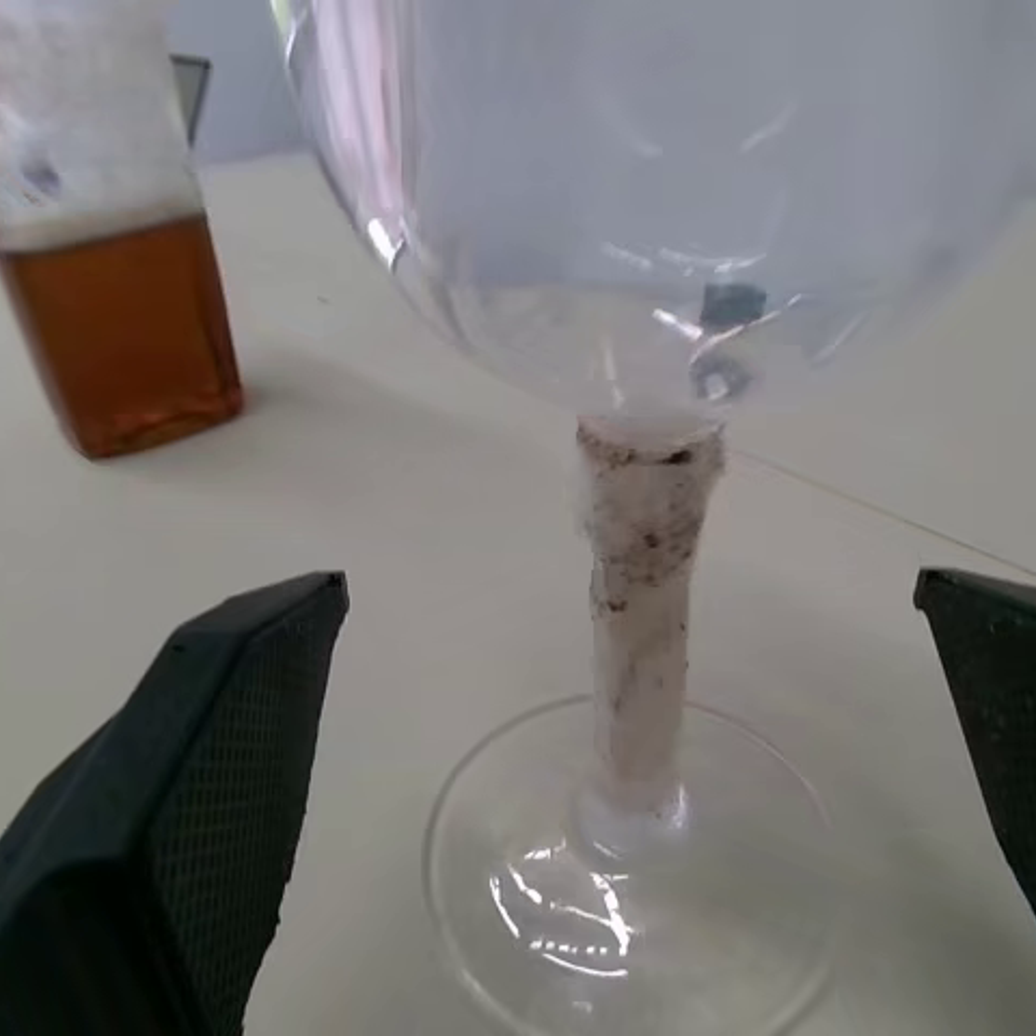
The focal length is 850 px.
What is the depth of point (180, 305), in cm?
26.0
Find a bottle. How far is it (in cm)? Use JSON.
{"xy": [57, 106], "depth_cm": 22.1}
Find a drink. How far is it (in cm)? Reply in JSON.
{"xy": [124, 318], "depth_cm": 25.3}
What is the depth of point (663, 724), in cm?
12.8
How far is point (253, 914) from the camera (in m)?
0.070
